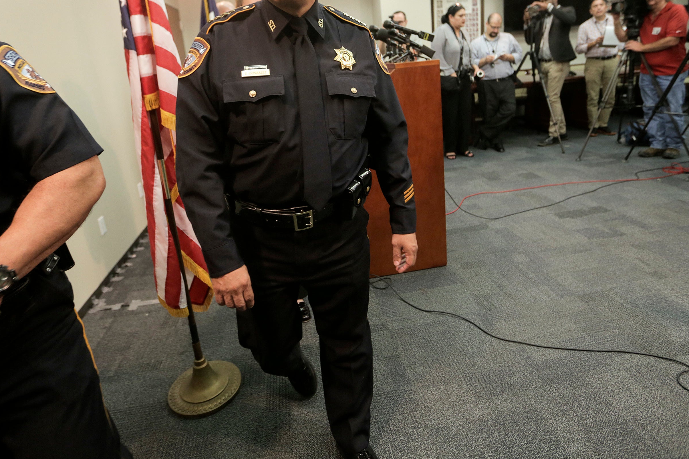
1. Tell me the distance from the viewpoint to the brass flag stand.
2.17 m
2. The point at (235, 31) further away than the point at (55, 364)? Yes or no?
yes
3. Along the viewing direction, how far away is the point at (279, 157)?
1.62 m
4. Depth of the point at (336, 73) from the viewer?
1.66 m
